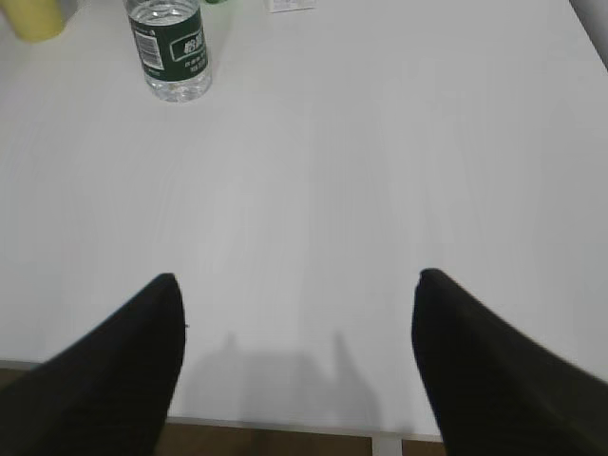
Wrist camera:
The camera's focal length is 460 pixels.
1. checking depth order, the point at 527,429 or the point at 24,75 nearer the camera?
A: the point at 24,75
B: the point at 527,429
B: the point at 527,429
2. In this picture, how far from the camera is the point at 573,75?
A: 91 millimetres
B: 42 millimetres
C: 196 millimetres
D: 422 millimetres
D: 422 millimetres
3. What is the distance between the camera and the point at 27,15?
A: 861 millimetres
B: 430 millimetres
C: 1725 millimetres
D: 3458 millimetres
B: 430 millimetres
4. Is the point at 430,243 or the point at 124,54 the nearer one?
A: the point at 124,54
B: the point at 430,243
B: the point at 430,243
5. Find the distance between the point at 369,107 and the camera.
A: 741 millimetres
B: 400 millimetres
B: 400 millimetres
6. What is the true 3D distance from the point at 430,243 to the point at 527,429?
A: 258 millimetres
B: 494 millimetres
A: 258 millimetres
